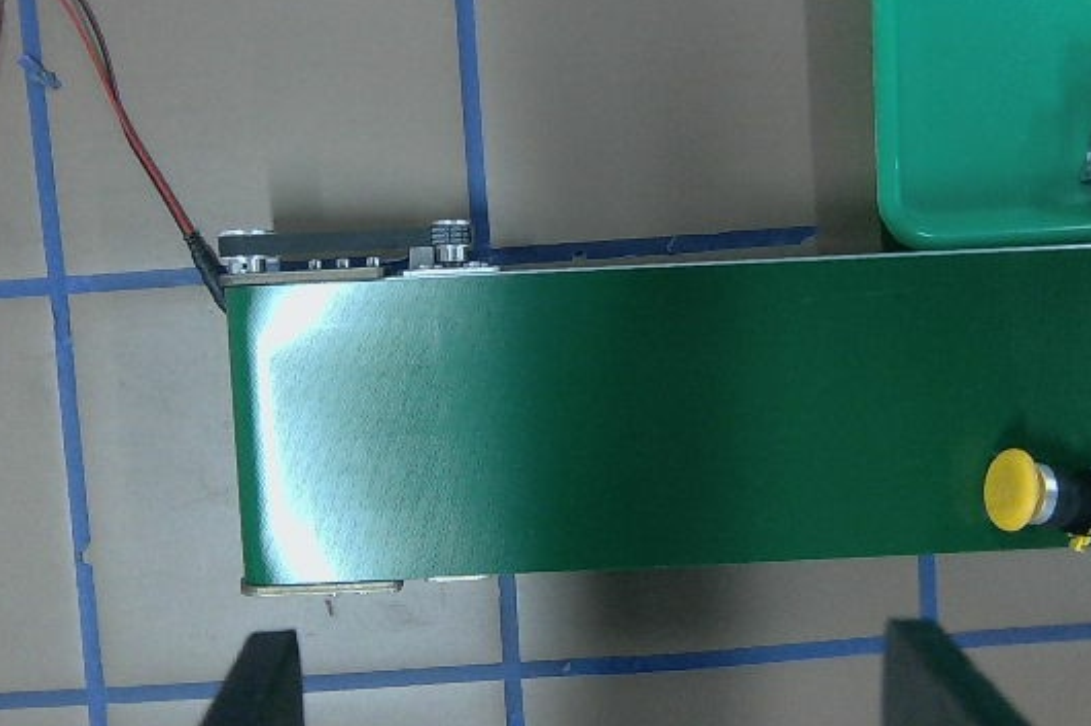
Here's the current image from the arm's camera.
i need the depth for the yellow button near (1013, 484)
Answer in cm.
44.7 cm.

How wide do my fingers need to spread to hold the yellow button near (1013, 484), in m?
0.027 m.

